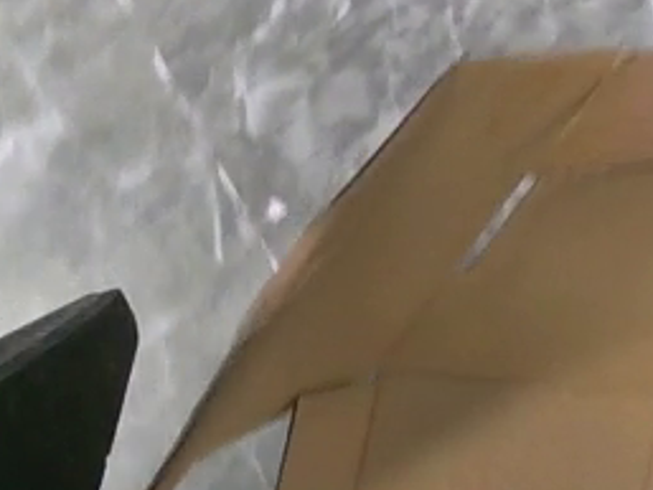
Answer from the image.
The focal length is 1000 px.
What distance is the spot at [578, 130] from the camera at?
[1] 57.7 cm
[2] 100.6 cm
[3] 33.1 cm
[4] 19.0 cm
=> [4]
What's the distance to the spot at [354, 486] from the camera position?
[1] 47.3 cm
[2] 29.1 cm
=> [2]
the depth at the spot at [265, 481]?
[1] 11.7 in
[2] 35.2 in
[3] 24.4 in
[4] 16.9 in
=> [1]
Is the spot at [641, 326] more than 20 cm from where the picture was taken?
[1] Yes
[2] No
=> [1]
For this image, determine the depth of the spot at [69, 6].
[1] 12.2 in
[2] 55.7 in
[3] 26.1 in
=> [1]
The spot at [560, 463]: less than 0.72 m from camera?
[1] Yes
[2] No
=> [1]
